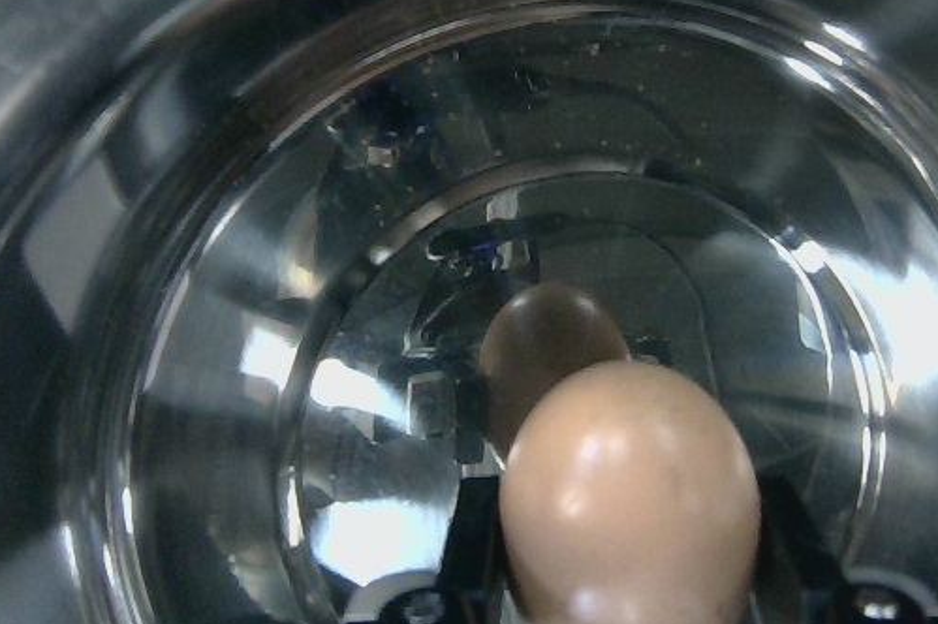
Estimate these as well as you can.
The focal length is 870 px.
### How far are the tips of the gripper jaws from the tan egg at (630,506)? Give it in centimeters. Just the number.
4.0

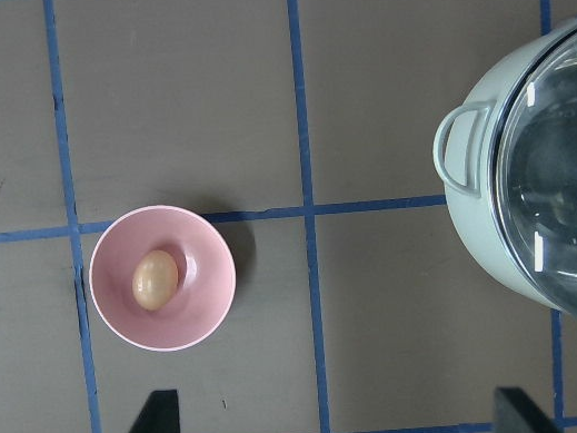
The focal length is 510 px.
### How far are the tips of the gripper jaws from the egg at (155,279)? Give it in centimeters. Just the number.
36.0

